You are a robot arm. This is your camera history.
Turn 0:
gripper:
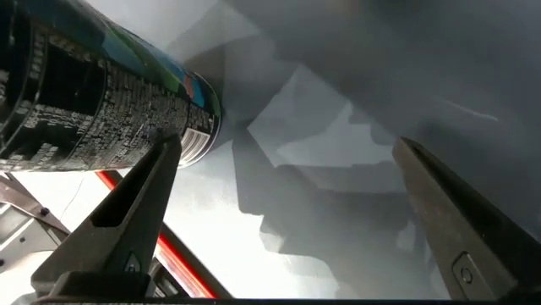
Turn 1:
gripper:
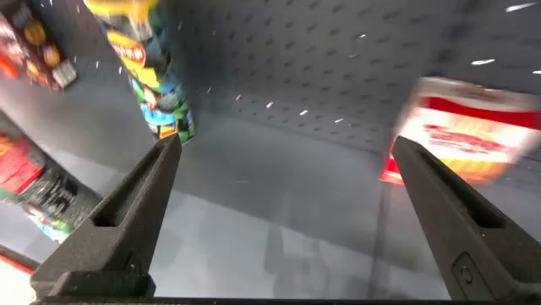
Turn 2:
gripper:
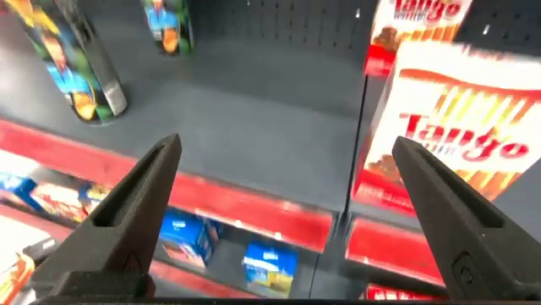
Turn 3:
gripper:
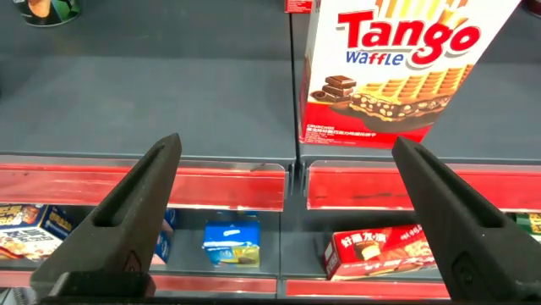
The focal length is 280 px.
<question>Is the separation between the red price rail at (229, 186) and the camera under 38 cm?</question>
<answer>yes</answer>
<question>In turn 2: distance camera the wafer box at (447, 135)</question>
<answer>about 18 cm</answer>
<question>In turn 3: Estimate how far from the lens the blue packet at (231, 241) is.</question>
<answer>about 47 cm</answer>
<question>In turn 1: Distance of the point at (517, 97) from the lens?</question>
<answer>about 28 cm</answer>
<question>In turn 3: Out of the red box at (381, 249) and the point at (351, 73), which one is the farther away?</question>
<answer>the red box at (381, 249)</answer>
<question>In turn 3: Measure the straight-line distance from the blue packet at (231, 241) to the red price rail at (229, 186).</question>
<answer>about 27 cm</answer>
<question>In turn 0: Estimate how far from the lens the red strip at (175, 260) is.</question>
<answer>about 19 cm</answer>
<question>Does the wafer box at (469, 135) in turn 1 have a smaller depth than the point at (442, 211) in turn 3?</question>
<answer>no</answer>
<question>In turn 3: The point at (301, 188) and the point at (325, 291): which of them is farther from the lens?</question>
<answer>the point at (325, 291)</answer>
